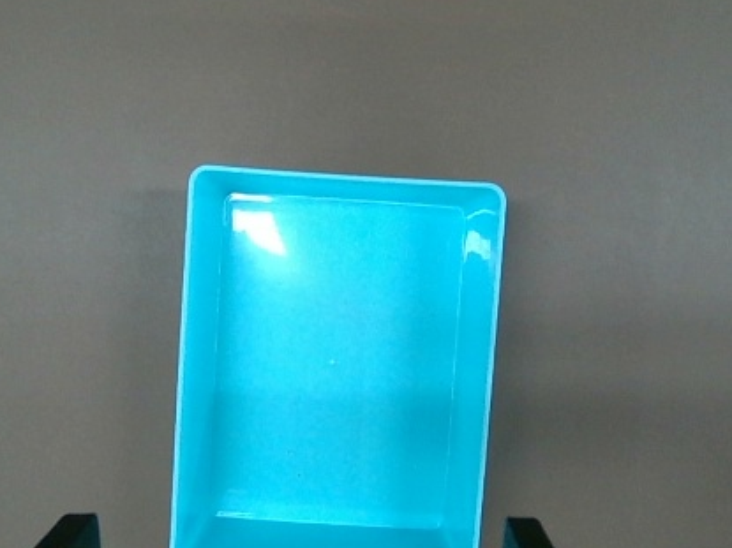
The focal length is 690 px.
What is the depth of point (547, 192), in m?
0.626
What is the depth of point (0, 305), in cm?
62.0
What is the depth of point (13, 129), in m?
0.612
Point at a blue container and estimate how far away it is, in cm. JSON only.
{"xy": [341, 295], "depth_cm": 62.7}
